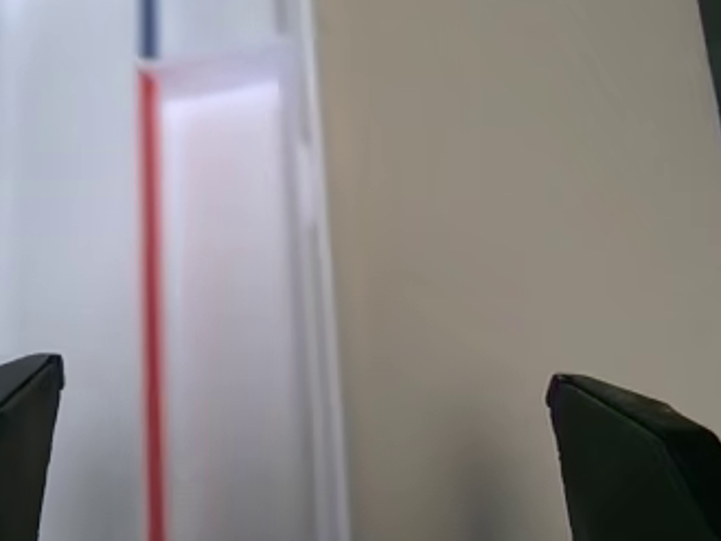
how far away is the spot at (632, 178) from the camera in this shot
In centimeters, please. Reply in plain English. From the viewpoint of this photo, the spot at (632, 178) is 19.7 centimeters away.
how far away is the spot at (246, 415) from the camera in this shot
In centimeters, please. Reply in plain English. From the viewpoint of this photo, the spot at (246, 415) is 18.3 centimeters away.
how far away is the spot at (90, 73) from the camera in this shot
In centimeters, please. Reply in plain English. From the viewpoint of this photo, the spot at (90, 73) is 21.9 centimeters away.
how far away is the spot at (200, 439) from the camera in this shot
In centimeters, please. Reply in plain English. From the viewpoint of this photo, the spot at (200, 439) is 18.2 centimeters away.
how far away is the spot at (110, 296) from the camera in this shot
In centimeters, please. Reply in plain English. From the viewpoint of this photo, the spot at (110, 296) is 19.6 centimeters away.
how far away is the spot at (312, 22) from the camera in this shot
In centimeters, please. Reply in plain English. From the viewpoint of this photo, the spot at (312, 22) is 22.1 centimeters away.
